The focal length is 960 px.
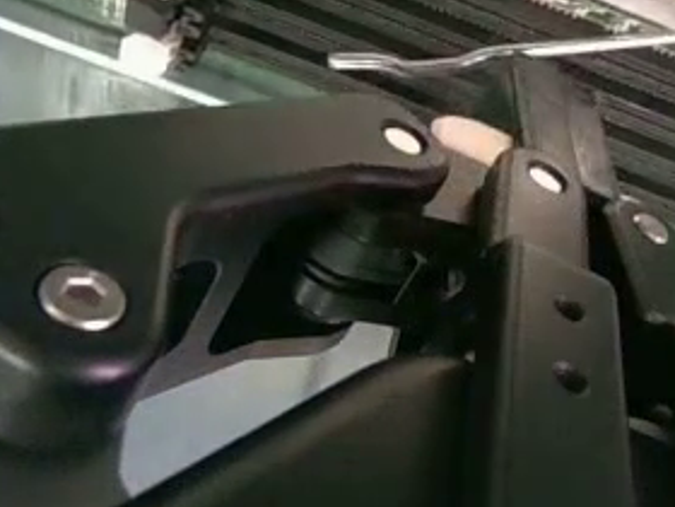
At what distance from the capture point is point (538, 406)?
3.03 inches

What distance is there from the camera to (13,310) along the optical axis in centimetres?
7.1

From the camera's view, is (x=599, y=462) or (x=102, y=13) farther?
(x=102, y=13)

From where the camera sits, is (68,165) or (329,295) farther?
(329,295)

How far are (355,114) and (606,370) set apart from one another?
0.139ft

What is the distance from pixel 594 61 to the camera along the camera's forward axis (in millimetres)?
180

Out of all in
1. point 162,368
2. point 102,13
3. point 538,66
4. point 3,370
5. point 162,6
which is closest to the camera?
point 3,370

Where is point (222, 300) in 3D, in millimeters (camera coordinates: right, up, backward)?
(-11, -5, -101)

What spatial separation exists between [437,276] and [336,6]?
0.089m

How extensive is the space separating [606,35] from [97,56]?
106 millimetres

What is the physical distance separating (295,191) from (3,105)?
0.118m

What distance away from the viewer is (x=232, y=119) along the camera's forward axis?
99 mm

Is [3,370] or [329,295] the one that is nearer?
[3,370]

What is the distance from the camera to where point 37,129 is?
0.087 metres

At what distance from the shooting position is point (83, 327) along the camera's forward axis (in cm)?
7.2

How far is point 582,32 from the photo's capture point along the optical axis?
179mm

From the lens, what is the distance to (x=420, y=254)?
111 mm

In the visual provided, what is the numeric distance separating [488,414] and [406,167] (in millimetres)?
37

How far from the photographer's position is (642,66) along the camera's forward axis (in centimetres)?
18.0

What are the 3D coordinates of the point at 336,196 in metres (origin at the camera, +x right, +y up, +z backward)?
(0.000, 0.006, -0.101)

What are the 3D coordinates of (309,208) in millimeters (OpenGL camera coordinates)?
(-3, 5, -100)

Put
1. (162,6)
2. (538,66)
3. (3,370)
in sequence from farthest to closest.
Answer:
1. (162,6)
2. (538,66)
3. (3,370)
